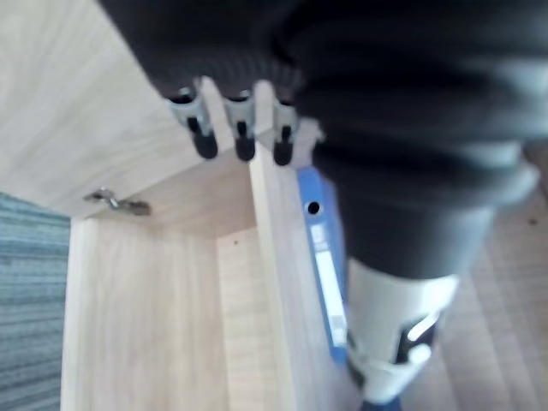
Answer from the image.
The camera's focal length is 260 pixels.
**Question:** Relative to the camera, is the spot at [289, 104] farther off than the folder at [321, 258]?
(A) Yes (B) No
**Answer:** (B) No

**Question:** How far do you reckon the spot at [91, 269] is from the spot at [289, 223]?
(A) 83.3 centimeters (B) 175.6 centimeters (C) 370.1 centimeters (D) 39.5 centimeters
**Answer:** (D) 39.5 centimeters

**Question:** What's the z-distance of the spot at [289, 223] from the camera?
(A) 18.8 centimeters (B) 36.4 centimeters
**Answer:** (B) 36.4 centimeters

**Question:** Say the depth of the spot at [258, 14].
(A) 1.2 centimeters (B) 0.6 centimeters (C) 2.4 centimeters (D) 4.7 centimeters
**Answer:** (D) 4.7 centimeters

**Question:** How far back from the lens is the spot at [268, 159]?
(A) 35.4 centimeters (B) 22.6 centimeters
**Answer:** (A) 35.4 centimeters

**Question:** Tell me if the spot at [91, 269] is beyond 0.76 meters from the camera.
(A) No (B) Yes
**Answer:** (A) No

